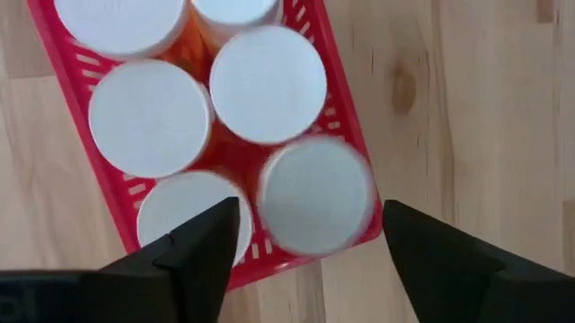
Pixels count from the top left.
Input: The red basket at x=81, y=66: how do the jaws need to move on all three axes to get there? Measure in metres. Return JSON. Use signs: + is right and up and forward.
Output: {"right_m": -0.097, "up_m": 0.053, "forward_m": 0.030}
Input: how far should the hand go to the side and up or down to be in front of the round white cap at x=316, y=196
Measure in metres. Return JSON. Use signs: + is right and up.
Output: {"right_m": 0.001, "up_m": 0.005}
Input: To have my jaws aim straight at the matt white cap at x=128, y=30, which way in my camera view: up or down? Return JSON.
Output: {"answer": "up"}
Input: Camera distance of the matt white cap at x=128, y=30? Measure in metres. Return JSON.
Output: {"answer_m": 0.104}
